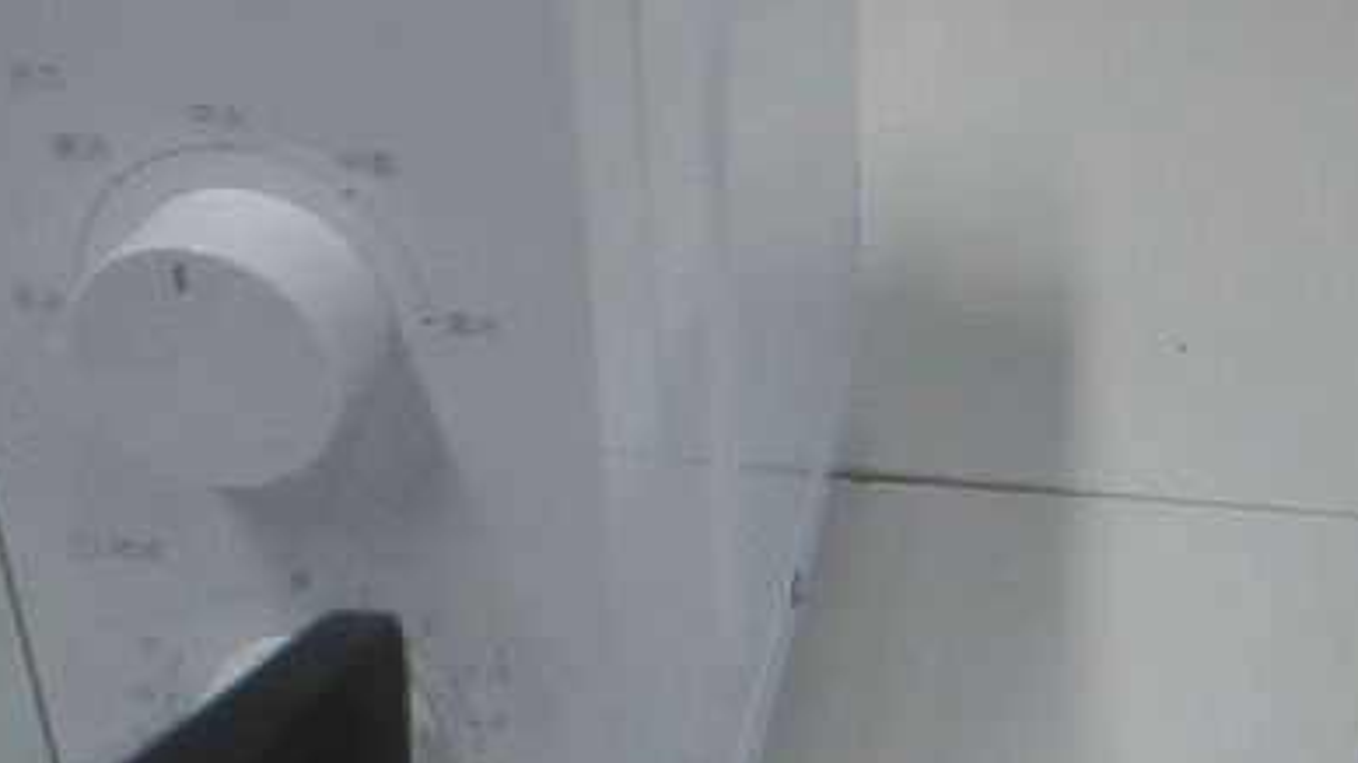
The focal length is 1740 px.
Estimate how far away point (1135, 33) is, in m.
0.888
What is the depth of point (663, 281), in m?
0.276
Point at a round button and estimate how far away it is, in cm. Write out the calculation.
Location: (225, 330)
Edges: (121, 447), (336, 231)
Size in the image = √((336 − 121)² + (447 − 231)²) = 305 px
Real size ≈ 4.0 cm
Distance from the camera = focal length × real size / size in the image = 1740 × 4.0 / 305 = 22.8 cm
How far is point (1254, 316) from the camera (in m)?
0.618
